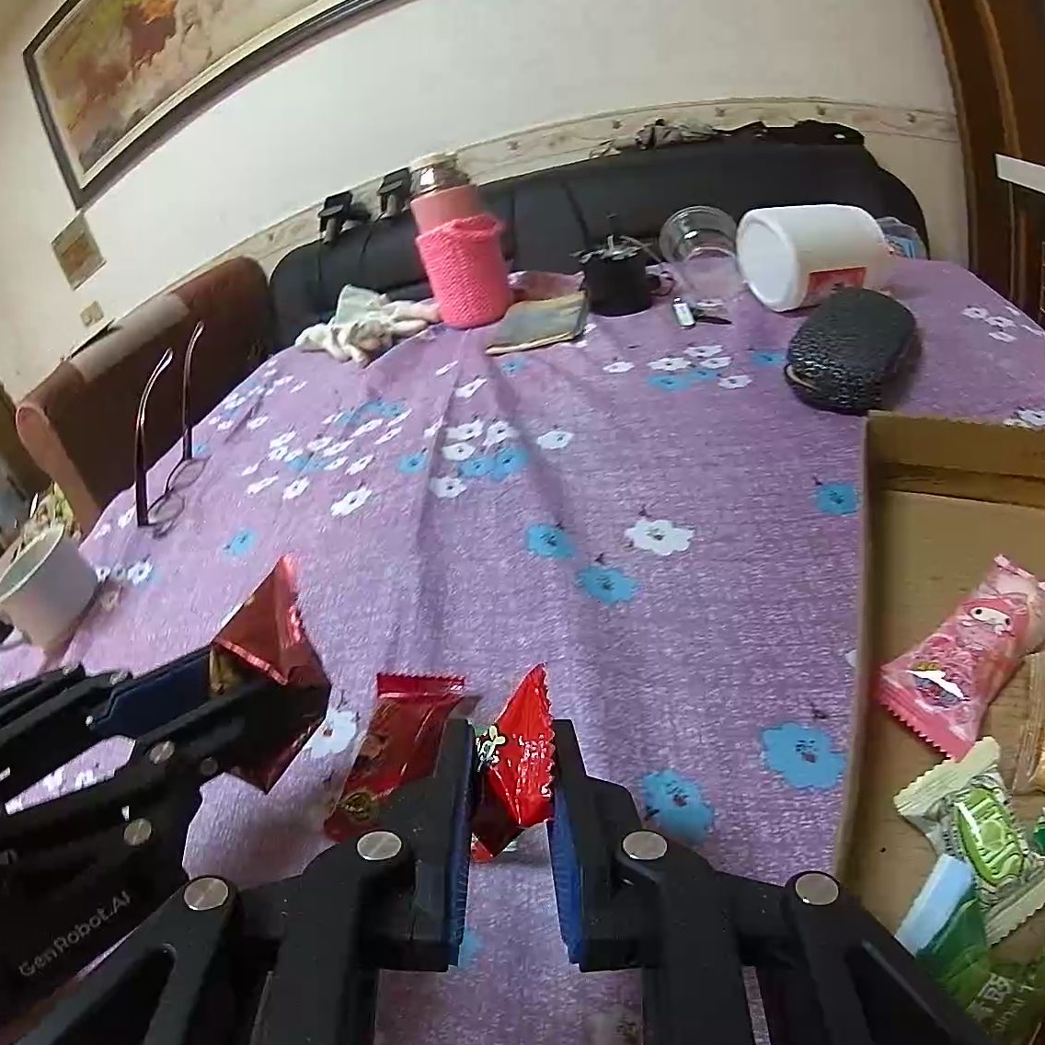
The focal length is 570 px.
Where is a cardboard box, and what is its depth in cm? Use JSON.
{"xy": [956, 495], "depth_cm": 18.9}
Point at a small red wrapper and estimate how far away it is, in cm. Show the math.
Pixel: (516, 748)
Edges: (478, 759), (554, 762)
Span in pixels = √((554 - 478)² + (762 - 759)²) = 76 px
True span ≈ 1.5 cm
Distance = focal length · true span / span in pixels = 570 · 1.5 / 76 = 11.2 cm
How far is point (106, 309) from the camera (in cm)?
182.0
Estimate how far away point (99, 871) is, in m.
0.078
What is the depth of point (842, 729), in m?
0.150
